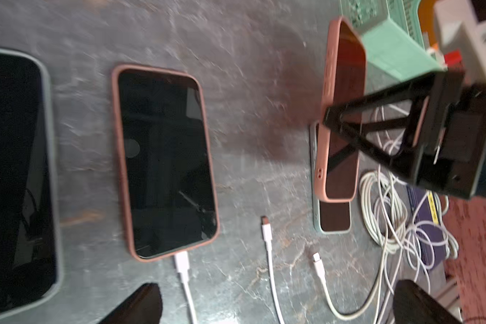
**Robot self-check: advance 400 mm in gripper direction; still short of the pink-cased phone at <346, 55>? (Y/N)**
N

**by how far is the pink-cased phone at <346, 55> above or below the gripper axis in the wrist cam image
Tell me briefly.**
You need 62 mm up.

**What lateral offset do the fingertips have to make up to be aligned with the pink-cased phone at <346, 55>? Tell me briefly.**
Something like 64 mm to the right.

